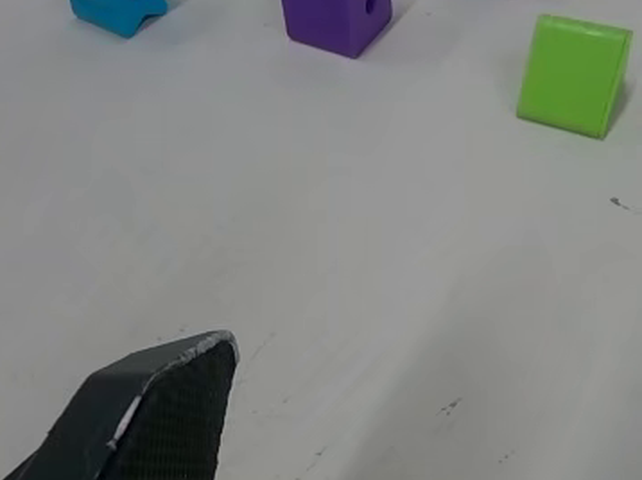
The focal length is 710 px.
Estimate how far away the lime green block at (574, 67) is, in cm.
21.2
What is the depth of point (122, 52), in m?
0.25
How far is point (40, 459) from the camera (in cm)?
6.4
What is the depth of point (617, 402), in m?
0.16
